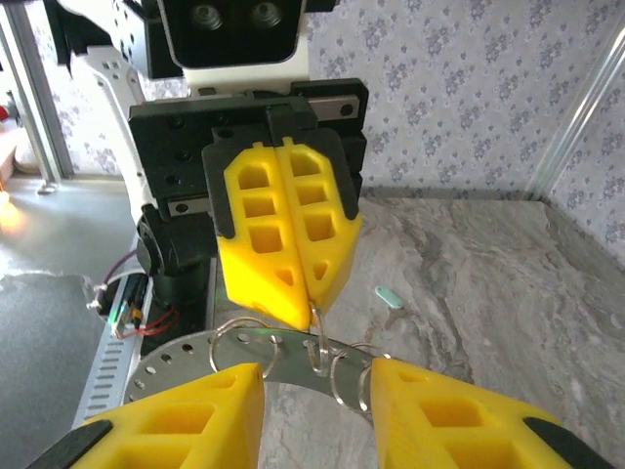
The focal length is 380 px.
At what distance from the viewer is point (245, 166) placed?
0.446 ft

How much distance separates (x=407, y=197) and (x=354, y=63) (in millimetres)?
285

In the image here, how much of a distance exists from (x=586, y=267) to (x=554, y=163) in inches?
10.95

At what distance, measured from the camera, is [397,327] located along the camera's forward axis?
20.40 inches

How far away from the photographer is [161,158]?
154mm

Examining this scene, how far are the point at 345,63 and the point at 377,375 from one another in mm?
665

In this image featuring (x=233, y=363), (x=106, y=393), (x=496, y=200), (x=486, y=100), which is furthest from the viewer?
(x=496, y=200)

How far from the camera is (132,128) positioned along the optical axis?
0.466 ft

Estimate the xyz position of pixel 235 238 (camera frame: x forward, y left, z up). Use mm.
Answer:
(125, 25, -1)

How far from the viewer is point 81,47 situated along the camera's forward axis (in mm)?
407

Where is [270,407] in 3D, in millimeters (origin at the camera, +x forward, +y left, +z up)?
(410, 46, -187)

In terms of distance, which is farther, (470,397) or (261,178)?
(261,178)

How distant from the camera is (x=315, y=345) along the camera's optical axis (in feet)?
0.415

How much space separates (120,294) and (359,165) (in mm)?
439

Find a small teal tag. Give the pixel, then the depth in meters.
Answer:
(389,297), 0.560 meters

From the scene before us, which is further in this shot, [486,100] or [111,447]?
[486,100]

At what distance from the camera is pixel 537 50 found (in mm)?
697

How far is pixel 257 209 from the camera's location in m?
0.134
